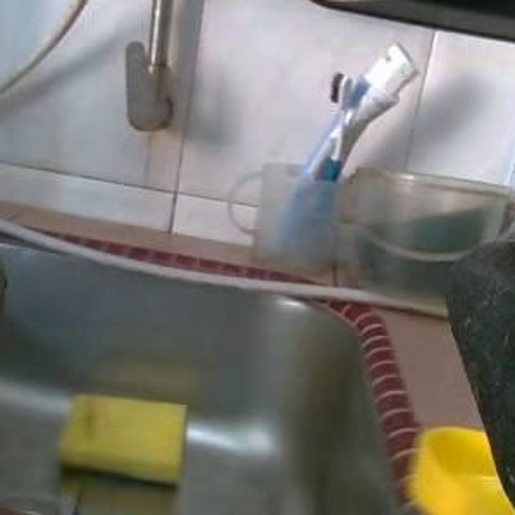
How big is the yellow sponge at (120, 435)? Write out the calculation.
True size ≈ 9.2 cm
Opposite edges: (66, 426), (183, 446)
Size in the image = √((183 - 66)² + (446 - 426)²) = 119 px
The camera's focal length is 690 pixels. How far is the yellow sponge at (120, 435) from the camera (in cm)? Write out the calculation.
Distance = focal length × true size / size in the image = 690 × 9.2 / 119 = 53.3 cm
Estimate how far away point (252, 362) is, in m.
0.54
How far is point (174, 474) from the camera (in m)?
0.52
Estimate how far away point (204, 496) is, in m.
0.51
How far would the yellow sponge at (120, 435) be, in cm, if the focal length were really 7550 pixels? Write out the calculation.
Distance = focal length × true size / size in the image = 7550 × 9.2 / 119 = 583.7 cm
